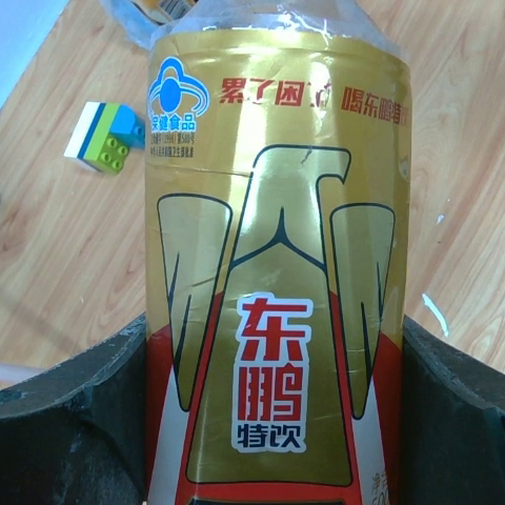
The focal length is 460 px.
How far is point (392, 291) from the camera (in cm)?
10.2
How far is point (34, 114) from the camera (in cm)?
55.6
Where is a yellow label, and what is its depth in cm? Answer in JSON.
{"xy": [279, 178], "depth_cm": 8.8}
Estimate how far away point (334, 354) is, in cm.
9.1
